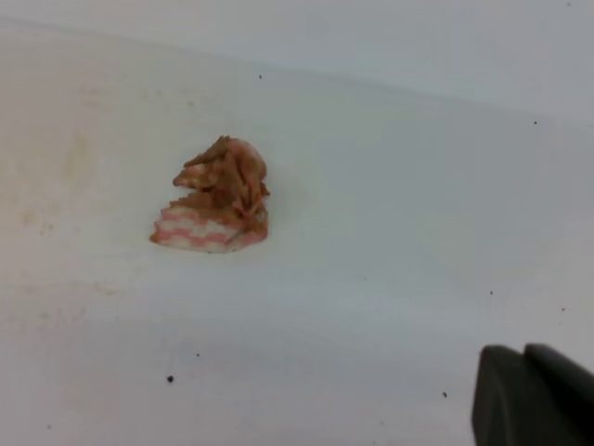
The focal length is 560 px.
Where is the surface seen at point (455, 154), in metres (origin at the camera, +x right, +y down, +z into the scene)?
(0.163, -0.082, 0.548)

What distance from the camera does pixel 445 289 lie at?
404mm

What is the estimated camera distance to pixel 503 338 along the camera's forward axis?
0.379 m

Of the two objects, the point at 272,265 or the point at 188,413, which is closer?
the point at 188,413

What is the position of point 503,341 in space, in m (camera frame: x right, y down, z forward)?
(0.144, 0.068, 0.377)

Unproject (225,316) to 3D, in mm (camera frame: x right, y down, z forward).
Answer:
(-38, 48, 351)

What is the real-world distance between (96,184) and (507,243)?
0.323m

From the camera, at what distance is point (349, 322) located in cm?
36.5

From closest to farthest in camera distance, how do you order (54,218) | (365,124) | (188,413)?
1. (188,413)
2. (54,218)
3. (365,124)

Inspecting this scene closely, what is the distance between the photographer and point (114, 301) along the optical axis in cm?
34.5

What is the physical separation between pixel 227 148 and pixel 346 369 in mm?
175

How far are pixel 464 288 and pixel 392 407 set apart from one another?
12.4 cm

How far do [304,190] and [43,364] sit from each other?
240mm

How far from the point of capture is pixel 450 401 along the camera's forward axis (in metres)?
0.334

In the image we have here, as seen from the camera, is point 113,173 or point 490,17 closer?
point 113,173

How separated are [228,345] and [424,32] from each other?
425 millimetres

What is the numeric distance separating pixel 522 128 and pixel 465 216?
20.1 cm

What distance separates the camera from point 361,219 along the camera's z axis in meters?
0.447

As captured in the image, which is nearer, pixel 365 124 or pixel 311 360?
pixel 311 360

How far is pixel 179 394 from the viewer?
1.005 feet

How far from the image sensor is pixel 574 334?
0.394 m

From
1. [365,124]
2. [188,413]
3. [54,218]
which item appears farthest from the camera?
[365,124]

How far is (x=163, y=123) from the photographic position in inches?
19.97
